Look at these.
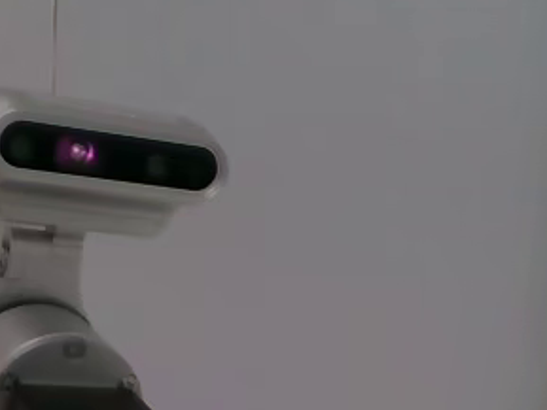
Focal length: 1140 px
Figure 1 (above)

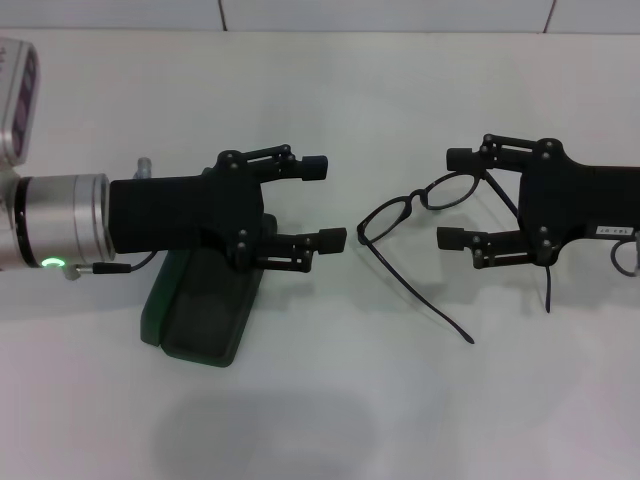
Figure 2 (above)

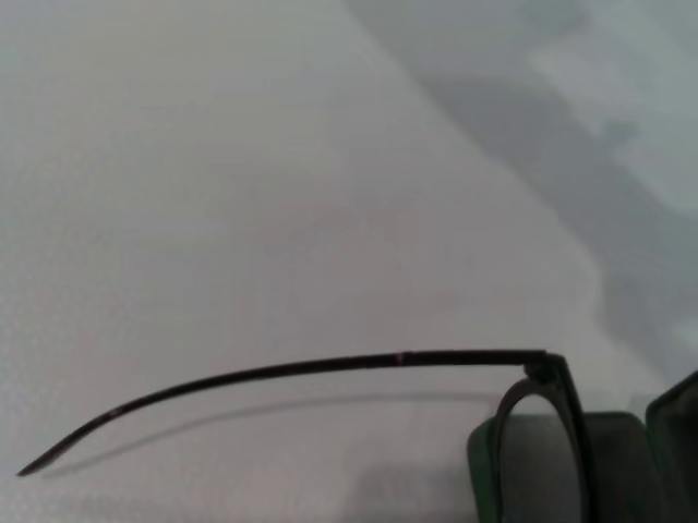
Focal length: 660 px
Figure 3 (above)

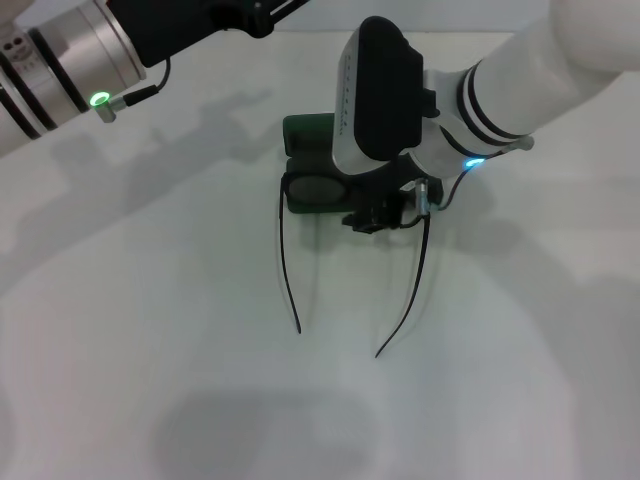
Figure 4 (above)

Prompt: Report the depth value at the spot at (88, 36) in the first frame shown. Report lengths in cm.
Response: 76.0

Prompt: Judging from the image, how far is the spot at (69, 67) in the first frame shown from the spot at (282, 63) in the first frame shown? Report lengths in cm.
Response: 14.7

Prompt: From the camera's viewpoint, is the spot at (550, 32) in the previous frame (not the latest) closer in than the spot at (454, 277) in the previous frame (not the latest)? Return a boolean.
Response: false

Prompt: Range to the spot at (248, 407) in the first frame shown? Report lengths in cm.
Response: 81.4

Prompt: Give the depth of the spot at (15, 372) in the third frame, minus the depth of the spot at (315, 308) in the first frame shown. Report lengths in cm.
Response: -61.9

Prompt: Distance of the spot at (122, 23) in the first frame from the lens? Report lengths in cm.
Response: 76.6

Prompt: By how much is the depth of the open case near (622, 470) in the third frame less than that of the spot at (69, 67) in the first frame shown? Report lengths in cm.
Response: 54.0

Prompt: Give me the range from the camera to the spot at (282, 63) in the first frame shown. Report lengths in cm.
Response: 79.8

